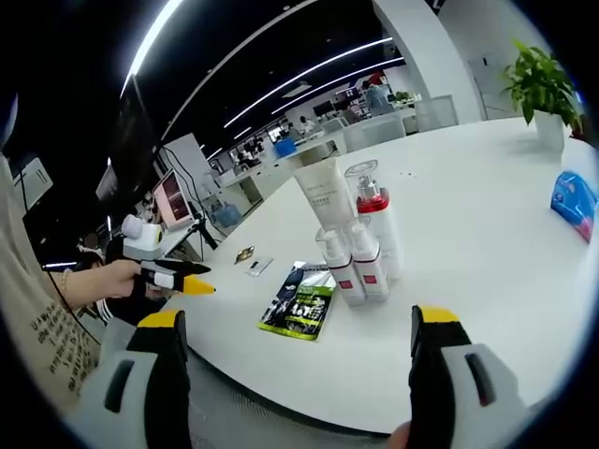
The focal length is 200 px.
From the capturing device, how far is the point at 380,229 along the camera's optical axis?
0.683 ft

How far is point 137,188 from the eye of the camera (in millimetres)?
679

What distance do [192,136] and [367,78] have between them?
16.655ft

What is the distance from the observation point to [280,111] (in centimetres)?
537.3

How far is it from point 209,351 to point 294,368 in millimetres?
183

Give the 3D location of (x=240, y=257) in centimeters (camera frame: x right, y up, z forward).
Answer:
(-17.1, -10.1, 56.1)

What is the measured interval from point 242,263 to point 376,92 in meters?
4.139

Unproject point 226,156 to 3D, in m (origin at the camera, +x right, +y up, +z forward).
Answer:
(-2.117, 2.004, 5.382)

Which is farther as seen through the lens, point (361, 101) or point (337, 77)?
point (337, 77)

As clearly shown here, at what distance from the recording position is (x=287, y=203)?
0.795 metres

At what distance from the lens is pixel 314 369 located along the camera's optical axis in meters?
0.188

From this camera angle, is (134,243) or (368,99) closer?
(134,243)

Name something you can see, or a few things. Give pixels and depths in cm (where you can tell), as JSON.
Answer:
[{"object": "red collar", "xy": [373, 203], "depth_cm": 20.2}, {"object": "tall white tube", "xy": [323, 192], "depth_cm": 22.8}, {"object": "blue pack", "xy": [573, 201]}, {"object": "potted plant", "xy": [541, 84]}]

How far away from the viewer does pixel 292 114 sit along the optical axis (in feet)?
17.897

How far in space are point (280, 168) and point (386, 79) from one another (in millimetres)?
4425

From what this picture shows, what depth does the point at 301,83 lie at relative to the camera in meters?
4.670

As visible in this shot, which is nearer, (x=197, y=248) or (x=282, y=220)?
(x=282, y=220)

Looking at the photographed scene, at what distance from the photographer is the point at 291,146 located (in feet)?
9.440
